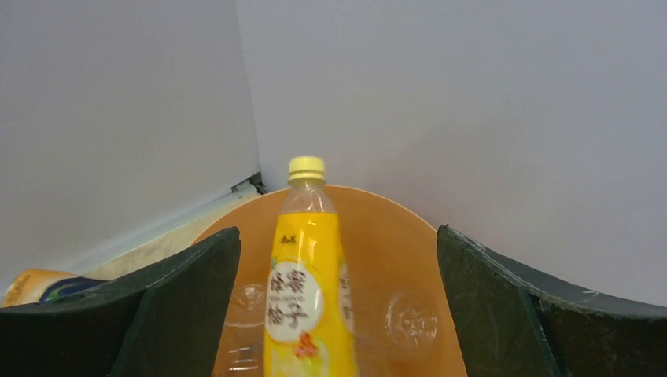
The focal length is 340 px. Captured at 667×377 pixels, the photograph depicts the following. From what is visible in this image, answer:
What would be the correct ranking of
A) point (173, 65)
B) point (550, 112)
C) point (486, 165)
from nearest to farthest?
point (550, 112) < point (486, 165) < point (173, 65)

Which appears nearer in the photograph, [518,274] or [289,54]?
[518,274]

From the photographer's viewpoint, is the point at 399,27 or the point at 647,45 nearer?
the point at 647,45

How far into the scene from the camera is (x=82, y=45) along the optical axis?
370 millimetres

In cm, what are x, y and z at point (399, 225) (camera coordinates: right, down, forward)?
(5.3, 2.9, 30.9)

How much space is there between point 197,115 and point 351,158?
0.269 metres

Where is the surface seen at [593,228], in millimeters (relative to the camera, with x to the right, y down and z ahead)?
(149, 20, 199)

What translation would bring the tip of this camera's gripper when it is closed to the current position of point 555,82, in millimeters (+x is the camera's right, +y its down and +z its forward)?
(118, -86, 34)

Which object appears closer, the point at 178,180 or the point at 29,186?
the point at 29,186

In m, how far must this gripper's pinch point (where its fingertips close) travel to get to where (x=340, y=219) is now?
0.190

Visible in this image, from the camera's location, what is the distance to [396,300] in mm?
347

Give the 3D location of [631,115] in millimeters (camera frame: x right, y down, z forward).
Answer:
(139, -37, 161)

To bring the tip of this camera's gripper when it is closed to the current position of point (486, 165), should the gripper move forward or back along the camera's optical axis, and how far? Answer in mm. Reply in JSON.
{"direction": "forward", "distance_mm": 93}

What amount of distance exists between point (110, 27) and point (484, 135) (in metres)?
0.408

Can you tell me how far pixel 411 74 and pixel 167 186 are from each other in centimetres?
44.8

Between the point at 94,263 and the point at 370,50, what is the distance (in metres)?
0.518

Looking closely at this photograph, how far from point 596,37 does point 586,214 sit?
9.8 cm

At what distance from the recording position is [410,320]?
12.95 inches

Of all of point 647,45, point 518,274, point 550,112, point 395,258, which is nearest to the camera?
point 518,274

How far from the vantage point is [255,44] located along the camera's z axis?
45.1 centimetres

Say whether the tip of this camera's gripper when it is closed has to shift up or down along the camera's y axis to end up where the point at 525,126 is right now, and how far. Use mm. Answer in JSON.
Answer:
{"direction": "up", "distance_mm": 67}

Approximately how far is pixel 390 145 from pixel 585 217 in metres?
0.164

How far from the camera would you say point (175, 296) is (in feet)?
0.302

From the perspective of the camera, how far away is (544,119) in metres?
0.195

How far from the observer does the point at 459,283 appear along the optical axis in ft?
0.390

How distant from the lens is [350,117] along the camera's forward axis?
1.150 ft

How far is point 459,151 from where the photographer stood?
255 millimetres
